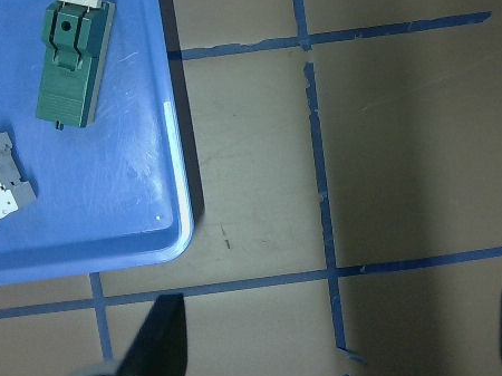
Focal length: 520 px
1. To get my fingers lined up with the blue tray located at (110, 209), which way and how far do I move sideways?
left 20.1 centimetres
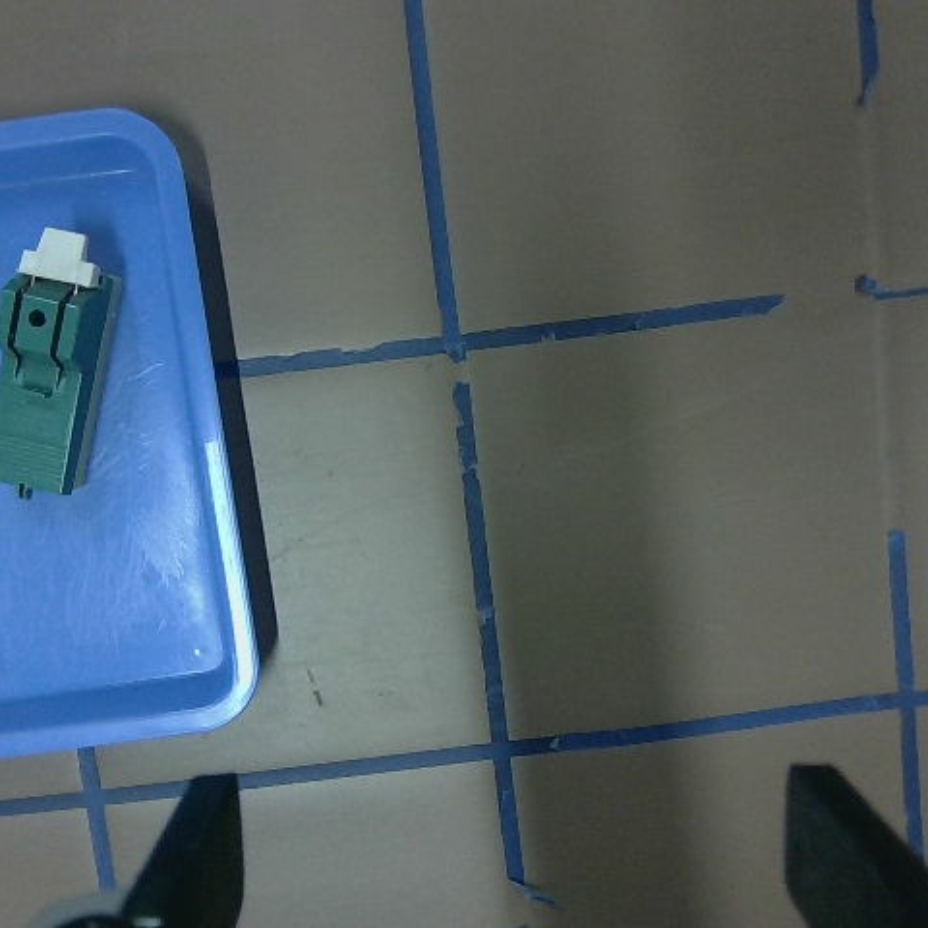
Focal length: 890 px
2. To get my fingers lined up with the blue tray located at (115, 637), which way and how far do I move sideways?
left 19.7 centimetres
